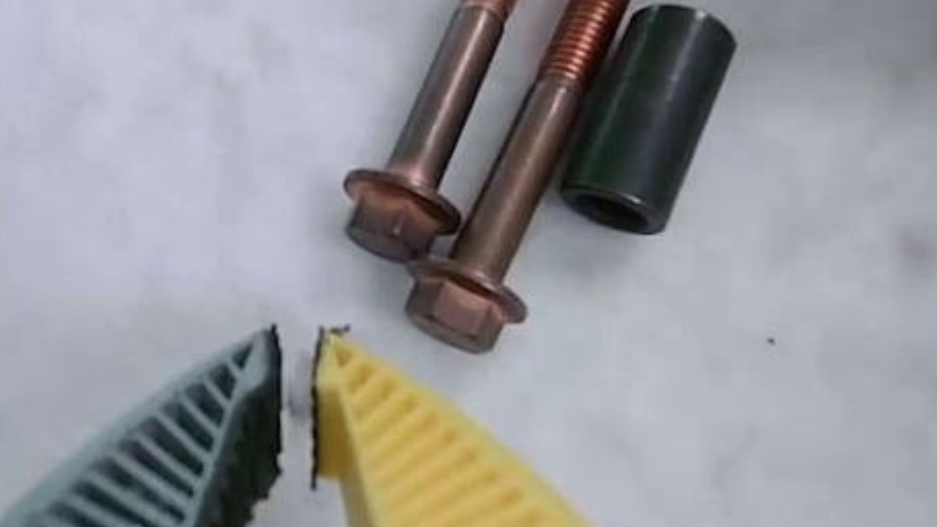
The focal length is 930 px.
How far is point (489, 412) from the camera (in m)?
0.15
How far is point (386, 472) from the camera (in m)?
0.10
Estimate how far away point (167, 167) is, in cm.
17.5
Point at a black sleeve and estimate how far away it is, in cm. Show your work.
Pixel: (651, 120)
Edge pixels: (602, 222), (687, 6)
Span in pixels = √((687 - 602)² + (222 - 6)²) = 232 px
Actual span ≈ 3.7 cm
Depth = focal length × actual span / span in pixels = 930 × 3.7 / 232 = 14.8 cm
